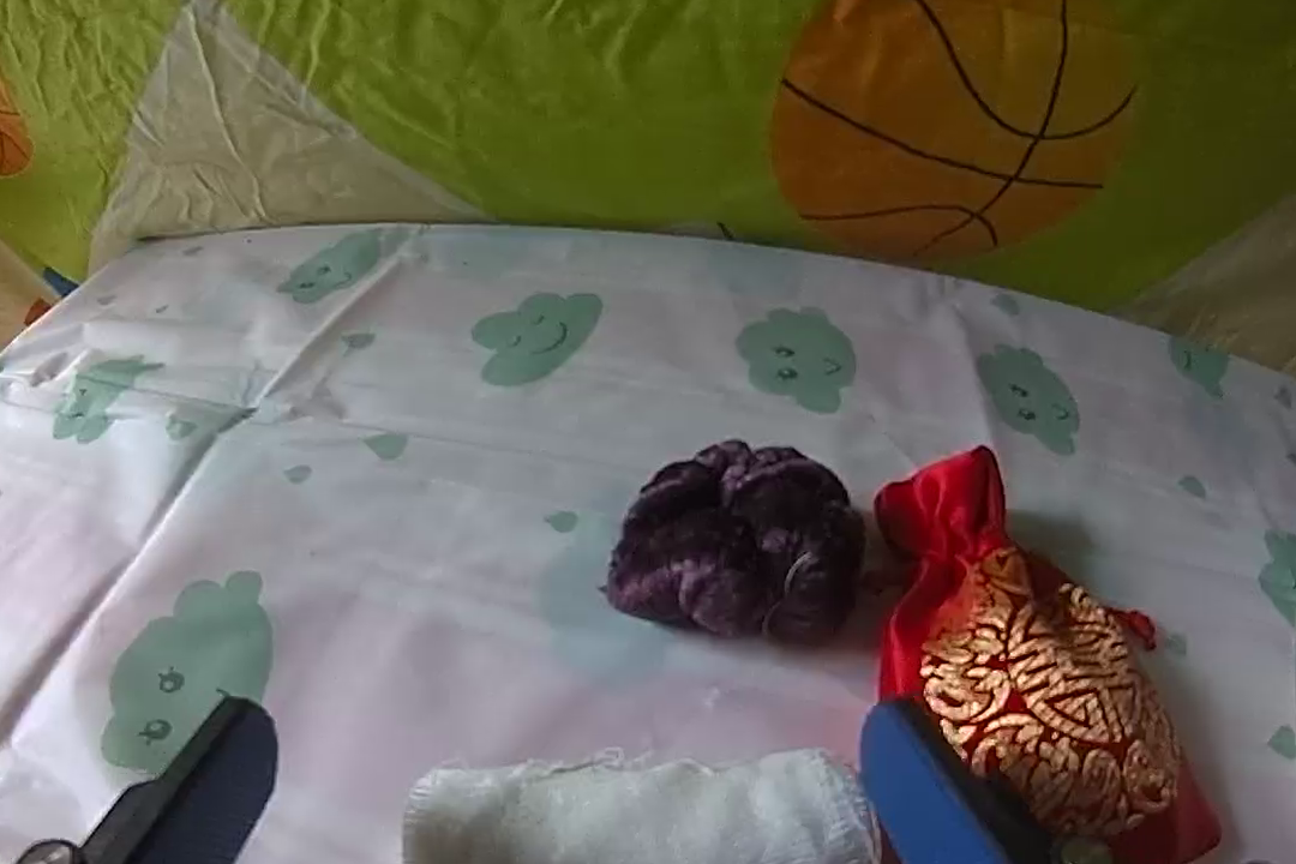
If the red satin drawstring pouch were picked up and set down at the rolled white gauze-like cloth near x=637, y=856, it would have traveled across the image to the left.
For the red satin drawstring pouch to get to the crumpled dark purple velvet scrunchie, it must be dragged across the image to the left.
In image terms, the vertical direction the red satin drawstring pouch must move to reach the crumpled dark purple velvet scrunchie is up.
